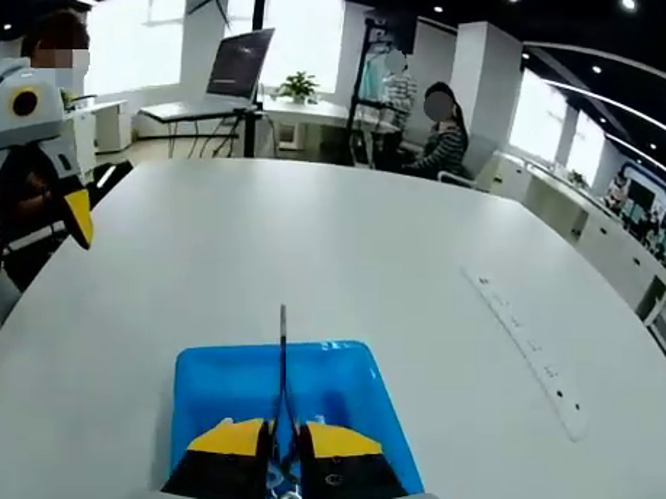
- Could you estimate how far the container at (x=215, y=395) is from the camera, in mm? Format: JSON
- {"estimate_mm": 175}
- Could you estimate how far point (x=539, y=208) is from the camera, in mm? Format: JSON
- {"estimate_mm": 2594}
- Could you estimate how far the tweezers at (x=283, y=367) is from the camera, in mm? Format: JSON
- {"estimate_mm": 180}
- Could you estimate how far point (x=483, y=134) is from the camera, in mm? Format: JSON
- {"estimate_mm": 3737}
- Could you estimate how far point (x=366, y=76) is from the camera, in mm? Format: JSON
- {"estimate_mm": 1726}
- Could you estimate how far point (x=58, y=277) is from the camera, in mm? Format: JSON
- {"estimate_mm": 244}
